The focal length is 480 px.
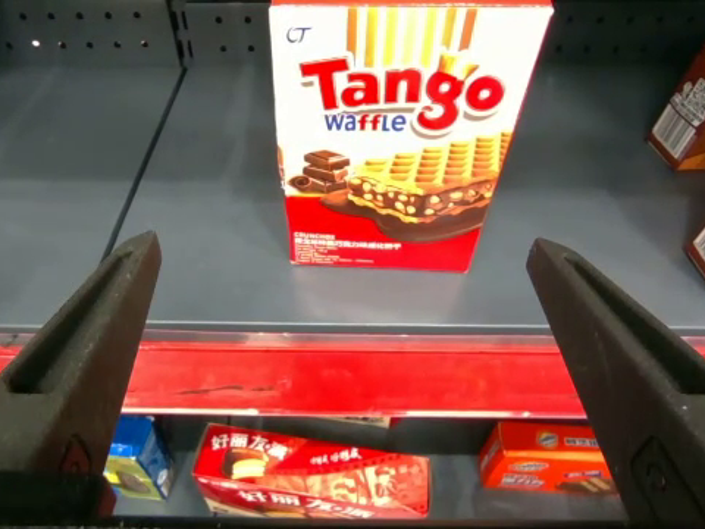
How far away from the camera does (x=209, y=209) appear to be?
28.9 cm

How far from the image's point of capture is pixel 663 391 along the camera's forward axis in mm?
80

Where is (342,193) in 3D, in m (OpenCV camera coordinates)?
(-0.005, -0.033, 0.223)

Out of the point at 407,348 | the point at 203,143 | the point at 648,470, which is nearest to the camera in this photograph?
the point at 648,470

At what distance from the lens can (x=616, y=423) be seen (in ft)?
0.298

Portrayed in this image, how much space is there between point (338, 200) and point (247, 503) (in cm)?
40.1

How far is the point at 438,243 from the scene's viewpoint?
245mm

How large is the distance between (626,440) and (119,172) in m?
0.316

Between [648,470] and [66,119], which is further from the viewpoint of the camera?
[66,119]

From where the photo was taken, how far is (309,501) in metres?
0.470

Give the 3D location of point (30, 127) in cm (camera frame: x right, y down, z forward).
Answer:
(-24.3, -10.4, 34.0)

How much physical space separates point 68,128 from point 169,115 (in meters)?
0.075

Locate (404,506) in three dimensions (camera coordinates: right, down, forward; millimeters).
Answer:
(49, 232, 463)

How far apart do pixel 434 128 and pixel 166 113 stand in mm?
246

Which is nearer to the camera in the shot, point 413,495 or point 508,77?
point 508,77

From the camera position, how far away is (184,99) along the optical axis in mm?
376

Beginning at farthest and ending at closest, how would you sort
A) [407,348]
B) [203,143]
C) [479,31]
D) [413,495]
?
[413,495]
[203,143]
[407,348]
[479,31]

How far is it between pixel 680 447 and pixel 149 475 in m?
0.532

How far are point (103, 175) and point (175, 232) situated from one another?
0.264 feet

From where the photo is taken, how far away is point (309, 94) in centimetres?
18.7

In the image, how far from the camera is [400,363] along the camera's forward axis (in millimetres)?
232

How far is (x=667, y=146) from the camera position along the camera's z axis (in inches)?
13.08

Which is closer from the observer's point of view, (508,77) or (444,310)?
(508,77)
